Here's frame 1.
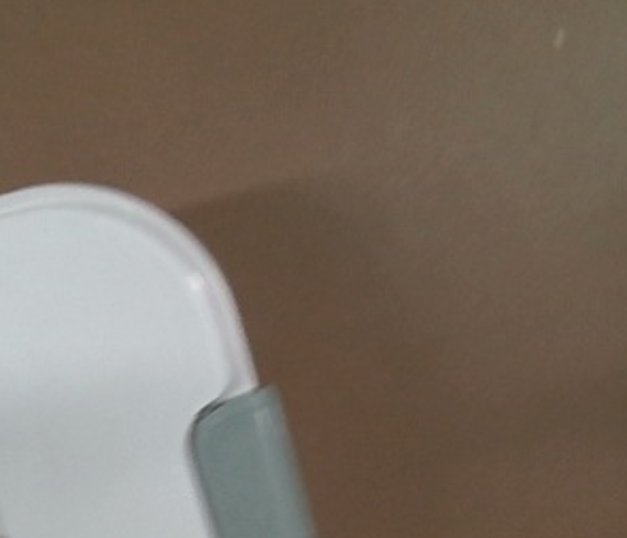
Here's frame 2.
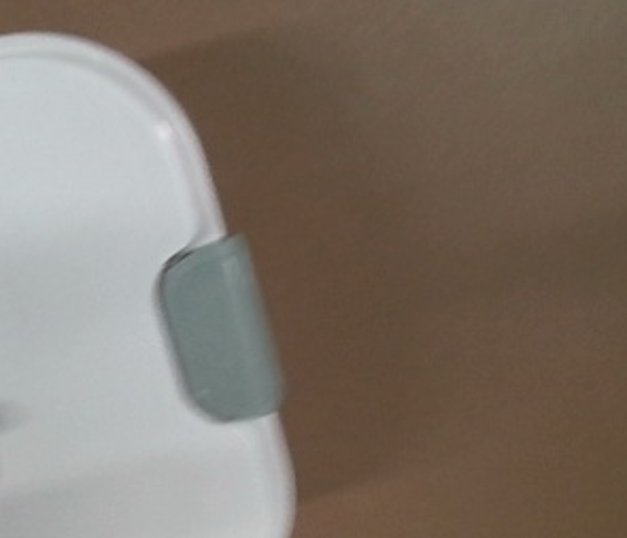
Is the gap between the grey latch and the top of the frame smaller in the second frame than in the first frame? Yes
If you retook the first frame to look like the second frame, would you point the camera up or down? Down
